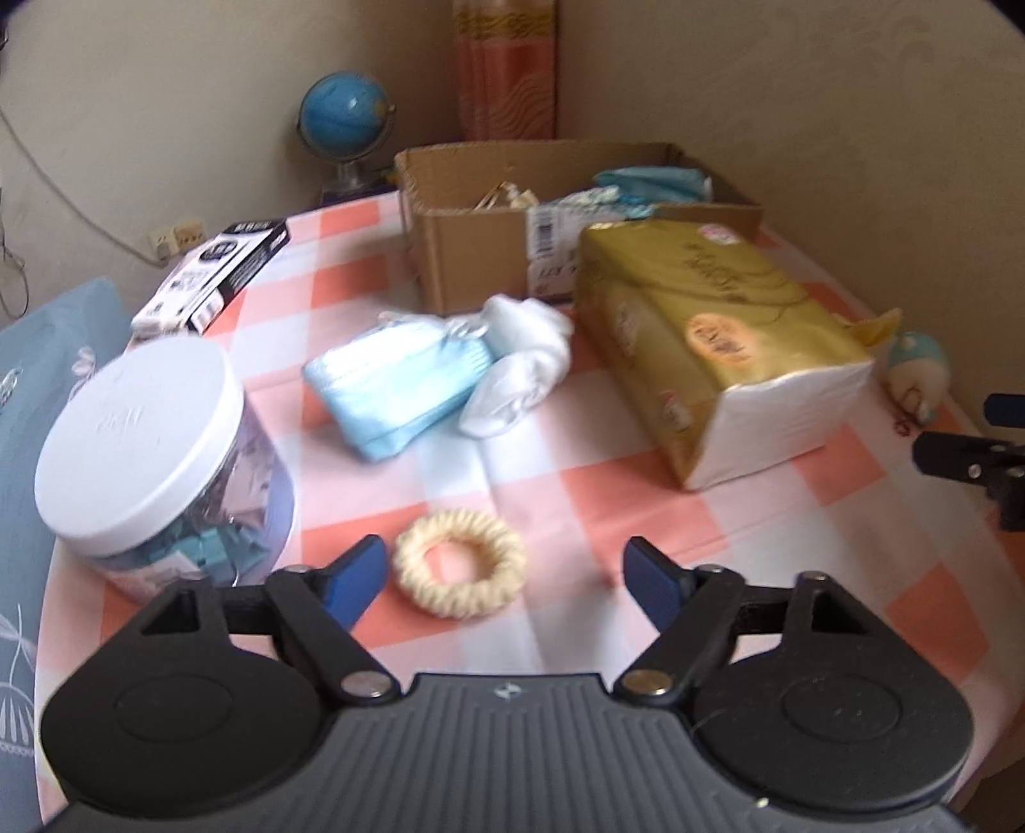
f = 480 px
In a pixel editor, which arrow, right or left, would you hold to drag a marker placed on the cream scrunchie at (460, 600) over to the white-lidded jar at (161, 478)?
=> left
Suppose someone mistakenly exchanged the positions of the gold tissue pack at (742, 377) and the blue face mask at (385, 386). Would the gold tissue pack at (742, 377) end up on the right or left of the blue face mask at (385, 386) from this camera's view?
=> left
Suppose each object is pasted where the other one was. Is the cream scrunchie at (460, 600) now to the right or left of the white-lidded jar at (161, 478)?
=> left
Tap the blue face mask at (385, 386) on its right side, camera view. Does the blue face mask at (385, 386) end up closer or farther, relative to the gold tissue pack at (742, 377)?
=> farther
